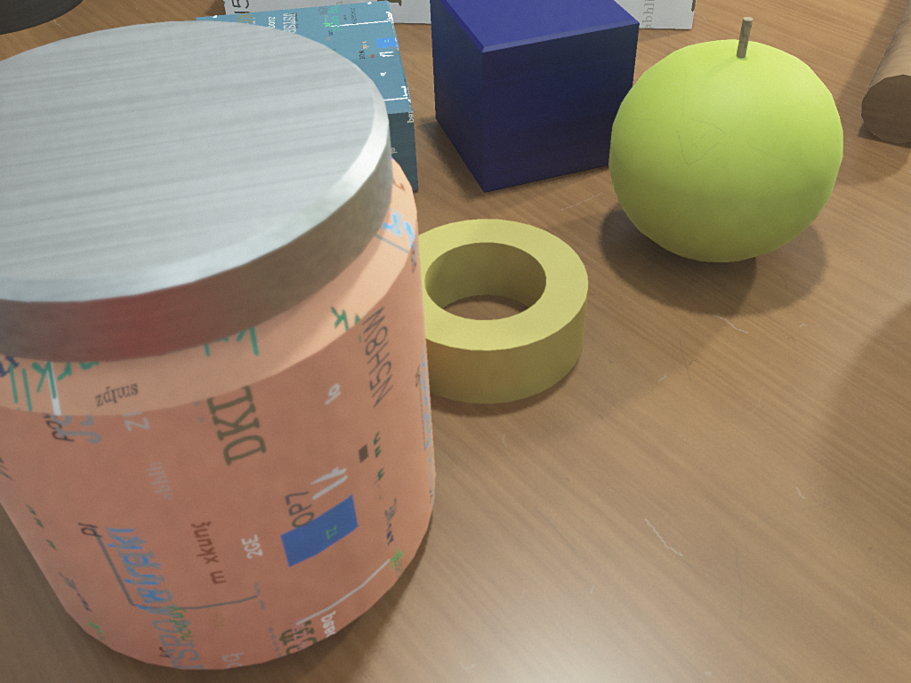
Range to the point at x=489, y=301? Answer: about 26.5 cm
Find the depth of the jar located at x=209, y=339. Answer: about 12.9 cm
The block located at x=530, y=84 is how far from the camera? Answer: about 28.2 cm
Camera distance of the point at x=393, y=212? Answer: about 15.6 cm
